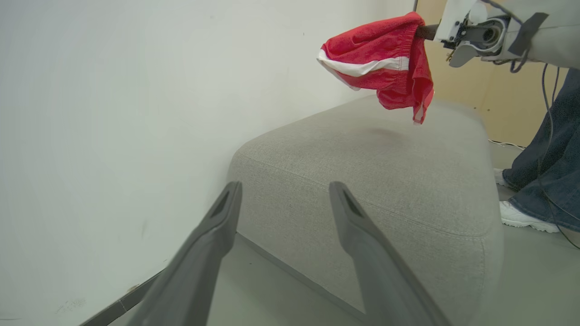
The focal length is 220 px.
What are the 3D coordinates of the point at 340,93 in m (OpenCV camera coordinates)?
(0.219, -0.276, 0.973)

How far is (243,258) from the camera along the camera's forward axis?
2.052 feet

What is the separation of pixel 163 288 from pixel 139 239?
528mm

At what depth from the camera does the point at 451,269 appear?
293mm

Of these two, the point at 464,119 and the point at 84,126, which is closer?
the point at 84,126

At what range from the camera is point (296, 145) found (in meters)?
0.490

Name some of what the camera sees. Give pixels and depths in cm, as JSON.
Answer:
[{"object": "white shoe", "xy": [521, 217], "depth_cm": 75.4}]

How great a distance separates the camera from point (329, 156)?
0.439 meters

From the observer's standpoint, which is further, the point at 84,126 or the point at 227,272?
the point at 227,272

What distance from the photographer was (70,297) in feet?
1.280

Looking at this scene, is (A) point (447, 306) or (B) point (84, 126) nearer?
(A) point (447, 306)

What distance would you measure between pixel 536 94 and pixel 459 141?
4.870 ft

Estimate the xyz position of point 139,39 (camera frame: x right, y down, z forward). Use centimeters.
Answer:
(-25.5, -19.9, 36.5)

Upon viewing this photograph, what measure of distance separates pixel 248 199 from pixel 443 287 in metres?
0.372

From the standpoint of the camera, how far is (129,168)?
16.24 inches

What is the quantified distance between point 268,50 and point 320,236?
48.3cm

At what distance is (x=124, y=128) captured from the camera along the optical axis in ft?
1.270

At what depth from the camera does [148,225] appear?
477 mm
